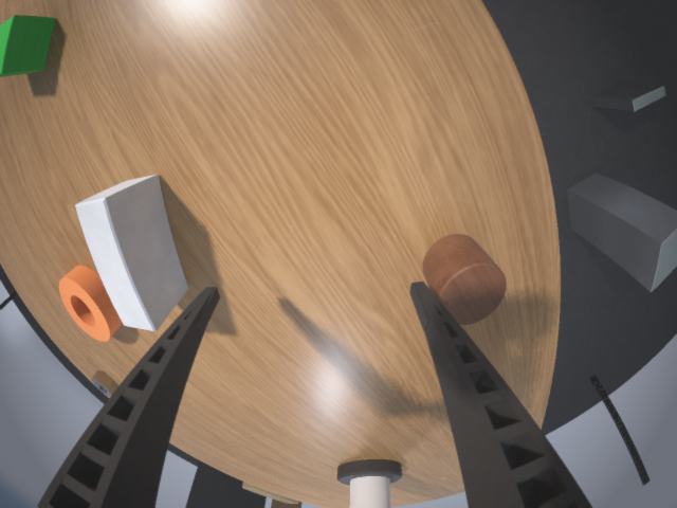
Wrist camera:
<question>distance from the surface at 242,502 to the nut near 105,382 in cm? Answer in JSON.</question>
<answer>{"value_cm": 244.3}</answer>
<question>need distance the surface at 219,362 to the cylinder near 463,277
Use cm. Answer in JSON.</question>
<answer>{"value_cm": 17.8}</answer>
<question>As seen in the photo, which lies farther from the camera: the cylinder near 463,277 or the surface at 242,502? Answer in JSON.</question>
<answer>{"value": "surface at 242,502"}</answer>
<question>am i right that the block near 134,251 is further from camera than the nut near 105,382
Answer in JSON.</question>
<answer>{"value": false}</answer>
